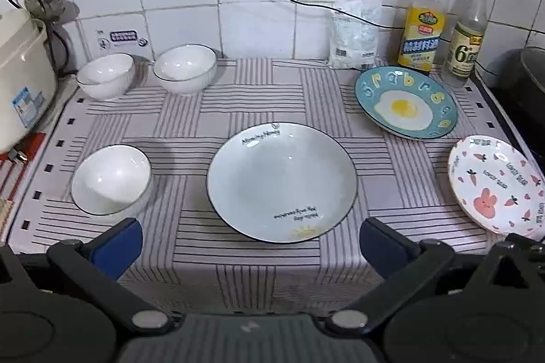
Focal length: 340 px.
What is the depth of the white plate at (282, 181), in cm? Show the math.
Real size ≈ 20.1 cm
Edges: (206, 183), (358, 183)
Size in the image = 358 − 206 = 152 px
Depth = focal length × real size / size in the image = 340 × 20.1 / 152 = 45.0 cm
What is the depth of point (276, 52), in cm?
69.2
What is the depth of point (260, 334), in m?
0.06
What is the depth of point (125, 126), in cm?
57.2
